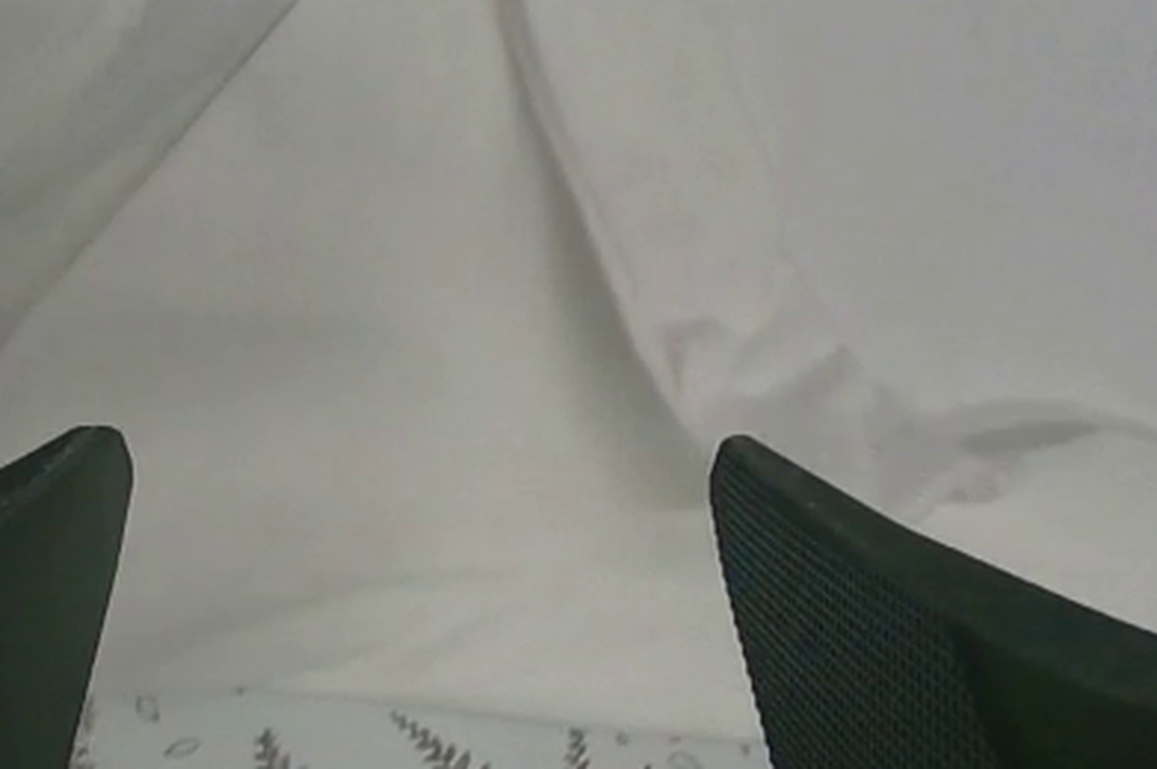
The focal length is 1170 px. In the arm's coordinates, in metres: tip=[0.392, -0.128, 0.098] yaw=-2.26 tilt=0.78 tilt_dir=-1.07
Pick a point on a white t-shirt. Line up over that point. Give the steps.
White t-shirt: at (474, 134)
Going straight down, the gripper lands at: (266, 348)
Error right in the picture ≈ 0.042 m
Error up in the picture ≈ 0.041 m
Picture right, in the arm's axes = (cos(yaw), sin(yaw)) = (cos(-2.26), sin(-2.26)) = (-0.636, -0.772)
Picture up, in the arm's axes = (-sin(yaw), cos(yaw)) = (0.772, -0.636)
Move = error right * picture right + error up * picture up = 0.042 * (-0.636, -0.772) + 0.041 * (0.772, -0.636) = (0.005, -0.059) m
Goal = tip + move = (0.392, -0.128) + (0.005, -0.059) = (0.397, -0.187) m
Distance to move = sqrt(0.005^2 + (-0.059)^2) = 0.059 m
Already lined up (within 0.02 m)? 0.059 >= 0.02, so no
